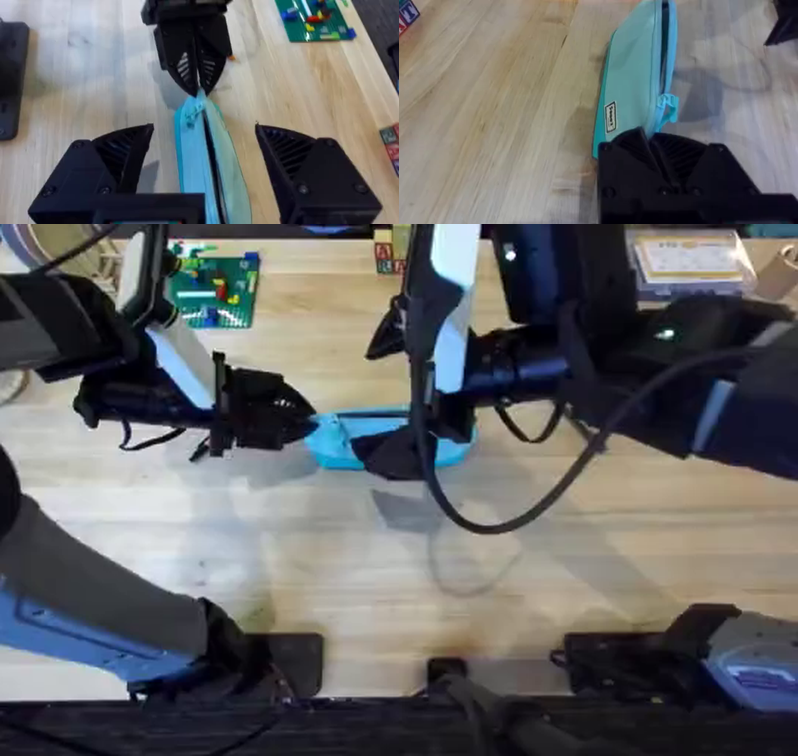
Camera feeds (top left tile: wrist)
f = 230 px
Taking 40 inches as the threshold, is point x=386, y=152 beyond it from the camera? No
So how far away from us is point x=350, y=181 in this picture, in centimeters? 11 centimeters
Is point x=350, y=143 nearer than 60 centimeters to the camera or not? Yes
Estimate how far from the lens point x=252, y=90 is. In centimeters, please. 42 centimeters
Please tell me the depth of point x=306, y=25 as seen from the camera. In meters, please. 0.50 meters
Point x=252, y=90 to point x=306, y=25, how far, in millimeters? 215 millimeters
